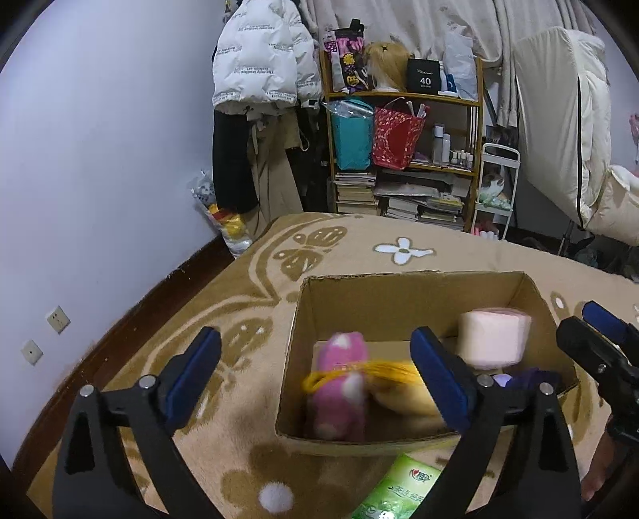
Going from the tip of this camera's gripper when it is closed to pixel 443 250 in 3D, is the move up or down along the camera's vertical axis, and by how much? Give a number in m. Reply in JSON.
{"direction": "up", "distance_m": 0.055}

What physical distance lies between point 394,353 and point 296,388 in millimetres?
147

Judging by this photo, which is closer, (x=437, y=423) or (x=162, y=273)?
(x=437, y=423)

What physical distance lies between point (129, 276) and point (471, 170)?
1.575 m

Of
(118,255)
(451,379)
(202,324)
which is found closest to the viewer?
(451,379)

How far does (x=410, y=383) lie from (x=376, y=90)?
43.81 inches

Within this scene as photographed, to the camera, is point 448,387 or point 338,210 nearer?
point 448,387

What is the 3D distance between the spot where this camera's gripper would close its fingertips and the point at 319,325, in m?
0.140

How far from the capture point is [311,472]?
0.167m

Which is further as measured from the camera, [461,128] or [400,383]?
[461,128]

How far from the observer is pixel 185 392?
0.218 ft

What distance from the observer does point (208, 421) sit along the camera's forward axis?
0.683ft

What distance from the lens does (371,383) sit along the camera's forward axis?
0.613 feet

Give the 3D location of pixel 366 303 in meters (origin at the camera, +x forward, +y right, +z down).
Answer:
(0.238, 0.050, 0.042)

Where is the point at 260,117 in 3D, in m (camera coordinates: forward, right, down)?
(0.892, -0.230, -0.597)

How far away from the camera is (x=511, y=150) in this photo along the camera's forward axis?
71.2 centimetres

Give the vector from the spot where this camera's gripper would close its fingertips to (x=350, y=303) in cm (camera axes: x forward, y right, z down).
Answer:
(10.9, 3.4, 0.8)

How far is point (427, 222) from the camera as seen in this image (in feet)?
3.672

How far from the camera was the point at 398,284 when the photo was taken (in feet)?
0.726

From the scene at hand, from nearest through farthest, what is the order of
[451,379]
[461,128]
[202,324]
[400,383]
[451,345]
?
[451,379] → [400,383] → [451,345] → [202,324] → [461,128]

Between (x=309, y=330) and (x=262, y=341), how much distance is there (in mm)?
98

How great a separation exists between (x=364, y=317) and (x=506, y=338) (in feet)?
0.526

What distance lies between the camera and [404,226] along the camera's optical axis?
52.4 cm

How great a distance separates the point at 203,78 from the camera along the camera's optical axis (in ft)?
2.914

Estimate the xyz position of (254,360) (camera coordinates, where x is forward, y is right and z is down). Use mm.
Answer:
(277, -75, 121)

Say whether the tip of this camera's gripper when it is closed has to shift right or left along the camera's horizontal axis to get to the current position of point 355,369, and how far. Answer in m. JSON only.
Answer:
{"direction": "right", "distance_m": 0.034}

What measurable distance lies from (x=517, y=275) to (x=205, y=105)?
1339mm
